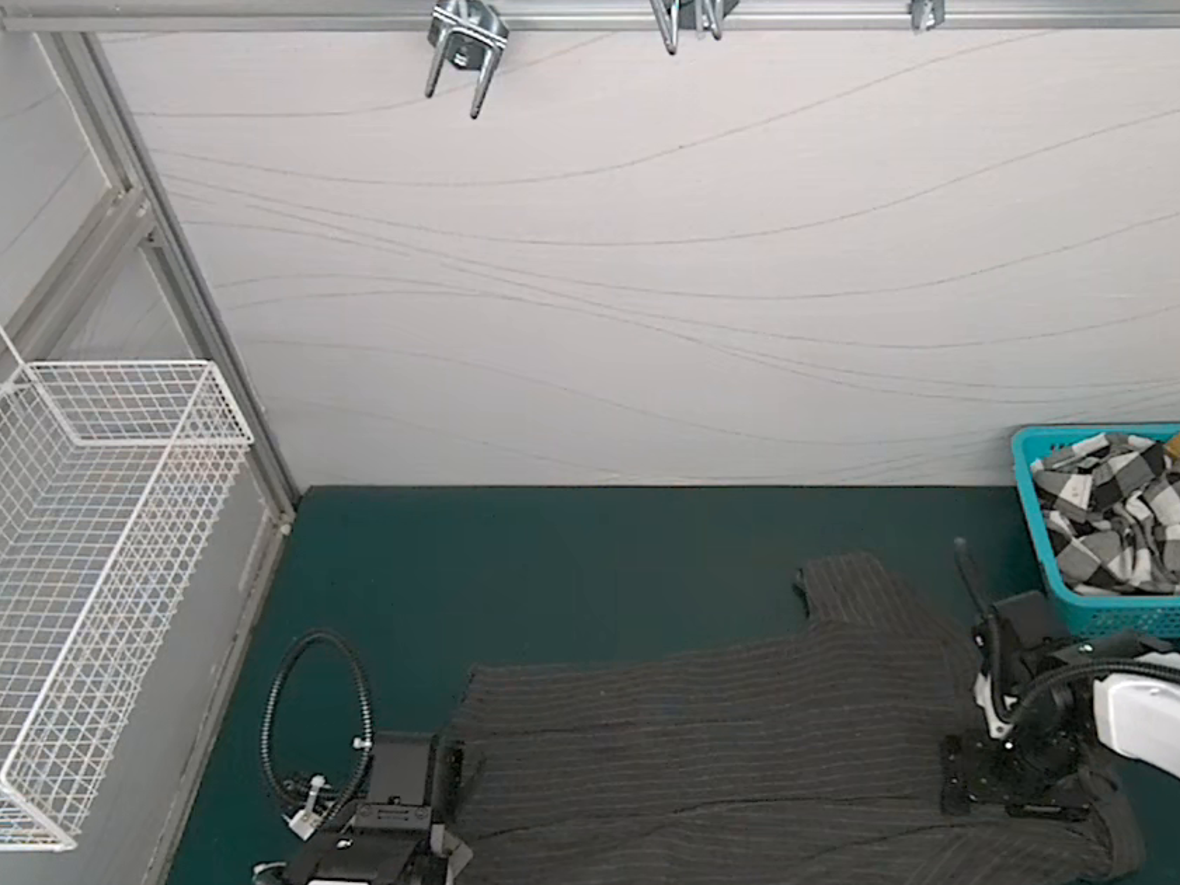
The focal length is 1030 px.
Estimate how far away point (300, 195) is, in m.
0.98
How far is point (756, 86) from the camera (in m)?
0.90
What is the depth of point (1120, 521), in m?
1.12
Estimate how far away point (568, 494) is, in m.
1.25
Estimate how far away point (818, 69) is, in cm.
89.3
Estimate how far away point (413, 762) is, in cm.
68.8
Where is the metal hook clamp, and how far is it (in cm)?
(465, 28), 81.1 cm
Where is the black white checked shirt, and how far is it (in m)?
(1125, 514), 1.118 m
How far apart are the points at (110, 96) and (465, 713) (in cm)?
62.8
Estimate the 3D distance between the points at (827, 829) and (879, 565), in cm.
29.8
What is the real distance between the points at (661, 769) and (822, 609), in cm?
25.0
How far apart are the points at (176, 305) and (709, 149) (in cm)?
55.9
